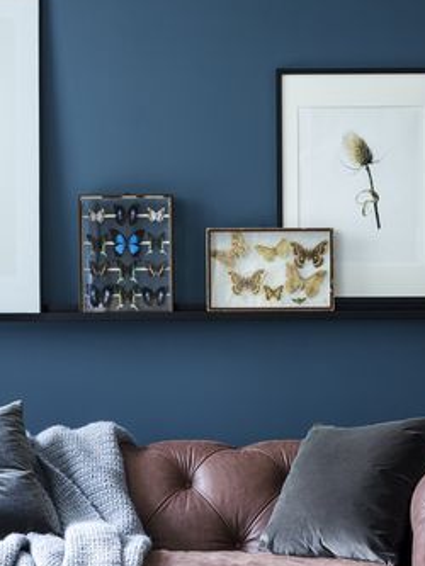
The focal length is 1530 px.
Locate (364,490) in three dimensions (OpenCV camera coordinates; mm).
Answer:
(440, 600, 4389)

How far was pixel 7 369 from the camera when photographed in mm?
5483

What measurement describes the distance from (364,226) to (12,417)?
146 cm

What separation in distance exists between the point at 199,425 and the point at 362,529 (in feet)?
4.09

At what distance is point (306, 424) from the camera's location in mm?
5423

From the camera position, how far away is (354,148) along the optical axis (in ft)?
17.8

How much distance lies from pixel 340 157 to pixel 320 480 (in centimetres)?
138

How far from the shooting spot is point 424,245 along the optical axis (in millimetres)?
5387

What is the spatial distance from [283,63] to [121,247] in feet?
2.84

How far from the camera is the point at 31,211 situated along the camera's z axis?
17.9 feet

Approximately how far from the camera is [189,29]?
5.46m

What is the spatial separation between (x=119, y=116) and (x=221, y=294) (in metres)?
0.73

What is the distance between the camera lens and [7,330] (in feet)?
18.0

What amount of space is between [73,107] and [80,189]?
29 centimetres

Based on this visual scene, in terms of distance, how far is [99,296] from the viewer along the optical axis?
5423mm

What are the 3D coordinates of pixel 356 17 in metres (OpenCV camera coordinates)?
(0.51, -0.94, 5.42)

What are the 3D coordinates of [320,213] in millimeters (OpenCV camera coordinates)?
(383, -247, 5423)

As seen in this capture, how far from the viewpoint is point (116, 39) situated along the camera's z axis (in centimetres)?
547
